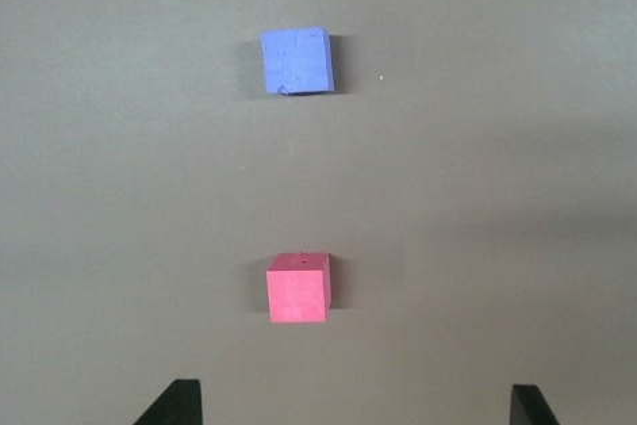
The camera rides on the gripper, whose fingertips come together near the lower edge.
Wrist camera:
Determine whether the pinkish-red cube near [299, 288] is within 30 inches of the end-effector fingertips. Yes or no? Yes.
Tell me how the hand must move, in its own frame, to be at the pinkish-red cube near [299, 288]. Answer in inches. Left by 3.4 inches; down by 2.0 inches; forward by 15.4 inches.
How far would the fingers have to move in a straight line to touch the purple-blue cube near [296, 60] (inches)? 16.2 inches.
